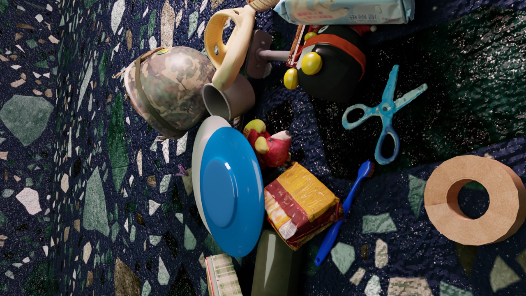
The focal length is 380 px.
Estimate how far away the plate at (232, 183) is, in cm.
64.7
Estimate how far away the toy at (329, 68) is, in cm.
53.8
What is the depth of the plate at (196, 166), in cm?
73.1
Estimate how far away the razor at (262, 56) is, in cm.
68.1
